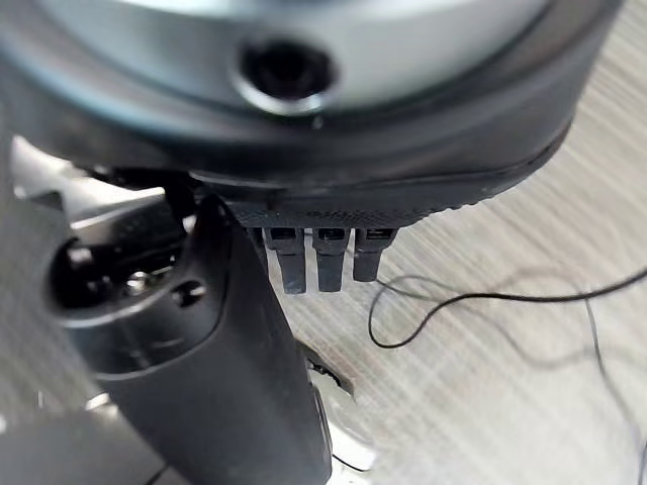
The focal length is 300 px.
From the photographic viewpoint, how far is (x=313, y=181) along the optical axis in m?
0.066

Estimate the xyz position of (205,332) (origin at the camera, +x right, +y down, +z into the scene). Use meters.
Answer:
(-0.021, 0.014, 0.054)

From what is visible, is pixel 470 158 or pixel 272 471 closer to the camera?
pixel 470 158

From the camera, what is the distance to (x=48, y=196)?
0.051 meters

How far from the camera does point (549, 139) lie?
2.91 inches

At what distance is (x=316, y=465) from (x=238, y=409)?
10.4cm

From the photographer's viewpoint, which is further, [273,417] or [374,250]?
[374,250]

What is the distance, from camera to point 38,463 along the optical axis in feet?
0.364

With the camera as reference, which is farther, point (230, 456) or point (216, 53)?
point (230, 456)

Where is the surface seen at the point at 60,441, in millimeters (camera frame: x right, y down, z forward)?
(-104, 74, 119)

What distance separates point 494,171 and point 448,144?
0.59 inches

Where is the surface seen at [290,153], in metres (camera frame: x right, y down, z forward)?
(-0.006, -0.019, 0.057)

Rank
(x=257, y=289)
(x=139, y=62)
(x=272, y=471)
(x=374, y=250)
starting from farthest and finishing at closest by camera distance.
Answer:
(x=374, y=250) > (x=272, y=471) > (x=257, y=289) > (x=139, y=62)

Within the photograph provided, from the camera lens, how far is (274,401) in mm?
77

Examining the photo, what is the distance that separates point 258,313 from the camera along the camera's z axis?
0.214ft

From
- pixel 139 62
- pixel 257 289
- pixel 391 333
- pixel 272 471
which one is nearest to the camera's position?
pixel 139 62

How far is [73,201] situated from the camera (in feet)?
0.161

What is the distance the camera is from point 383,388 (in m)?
0.698

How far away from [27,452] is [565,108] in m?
0.207

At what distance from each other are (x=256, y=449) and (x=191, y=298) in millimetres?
56

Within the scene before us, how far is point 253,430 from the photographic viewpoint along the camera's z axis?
0.077 metres

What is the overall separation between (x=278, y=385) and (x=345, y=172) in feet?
0.179

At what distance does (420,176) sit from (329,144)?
23mm
